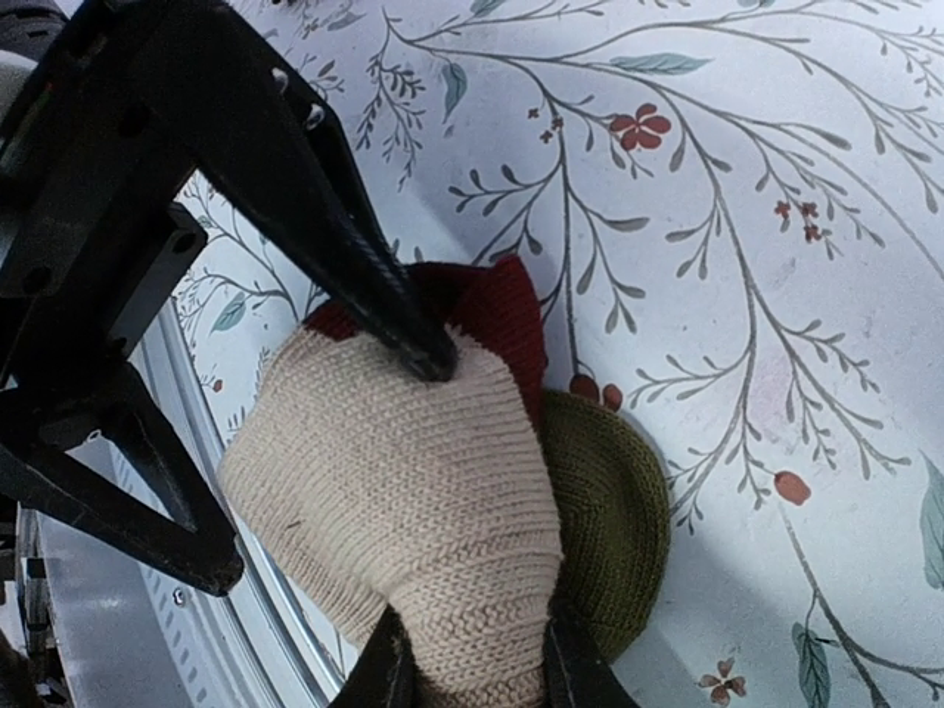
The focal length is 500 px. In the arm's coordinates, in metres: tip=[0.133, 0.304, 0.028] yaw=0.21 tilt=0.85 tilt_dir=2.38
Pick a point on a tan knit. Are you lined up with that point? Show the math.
Tan knit: at (385, 486)
Spot straight below the gripper: (480, 607)
Offset right in the image ≈ -0.002 m
Offset up in the image ≈ 0.026 m
Image right, in the arm's axes = (cos(yaw), sin(yaw)) = (cos(0.21), sin(0.21)) = (0.978, 0.208)
Image up, in the arm's axes = (-sin(yaw), cos(yaw)) = (-0.208, 0.978)
Move = offset right × image right + offset up × image up = -0.002 × (0.978, 0.208) + 0.026 × (-0.208, 0.978) = (-0.007, 0.025) m
Goal = tip + move = (0.133, 0.304) + (-0.007, 0.025) = (0.126, 0.329) m
Length of the move = √((-0.007)² + 0.025²) = 0.026 m
Lined up (within 0.02 m)? 0.026 ≥ 0.02, so no
